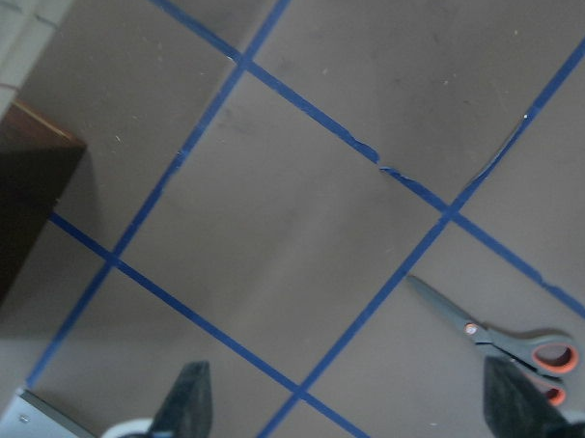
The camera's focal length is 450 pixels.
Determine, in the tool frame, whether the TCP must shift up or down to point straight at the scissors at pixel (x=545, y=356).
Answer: Down
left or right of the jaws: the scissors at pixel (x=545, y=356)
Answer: Right
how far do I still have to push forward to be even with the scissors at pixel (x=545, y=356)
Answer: About 26.8 centimeters
